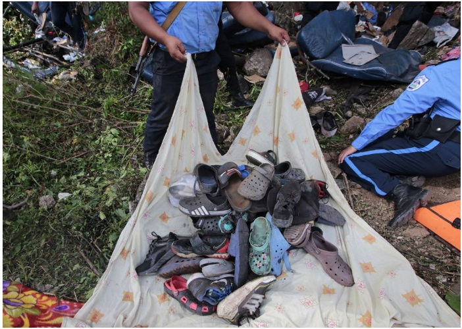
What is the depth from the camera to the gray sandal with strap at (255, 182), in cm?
186.5
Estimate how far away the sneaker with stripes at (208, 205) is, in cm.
188.6
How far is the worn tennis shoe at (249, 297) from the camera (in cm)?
150.1
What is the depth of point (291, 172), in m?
2.061
